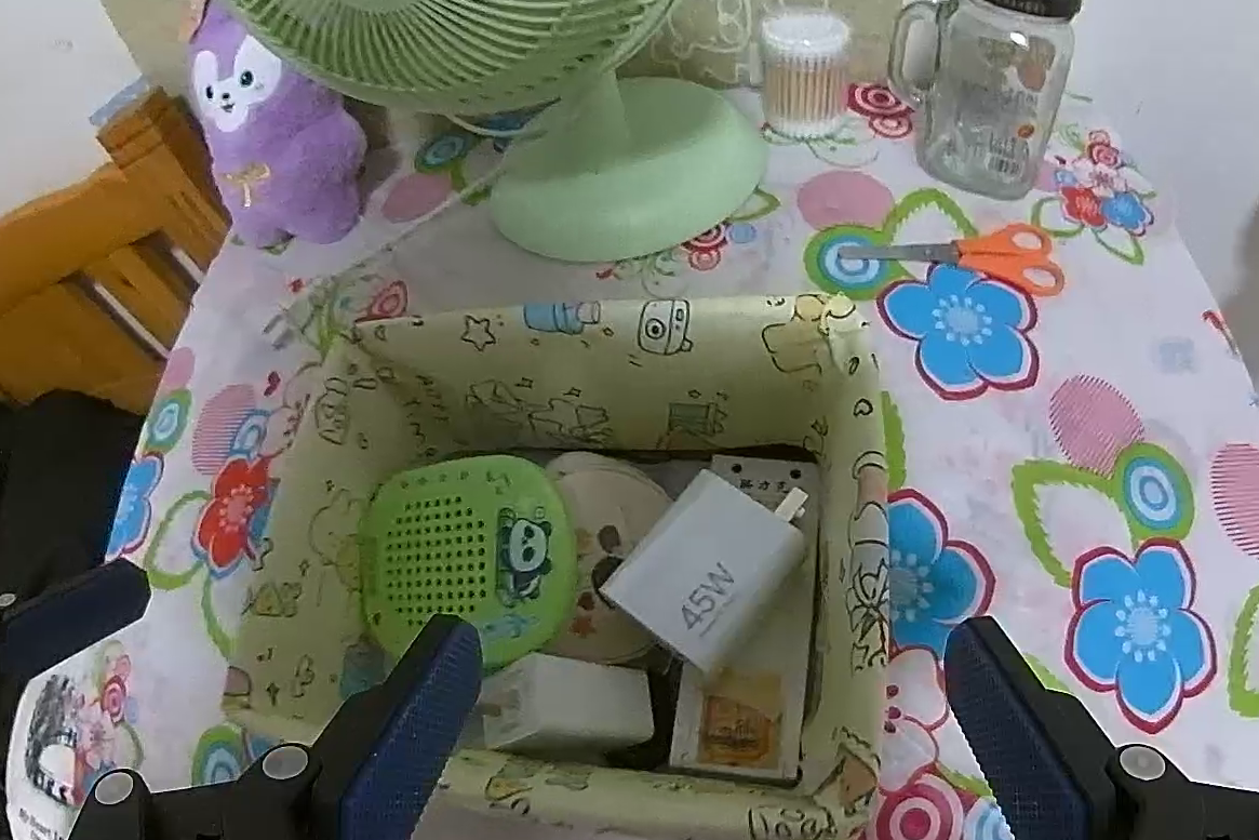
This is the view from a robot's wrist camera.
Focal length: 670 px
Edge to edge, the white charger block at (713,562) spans 45 mm.
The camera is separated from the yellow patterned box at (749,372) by 228 mm.
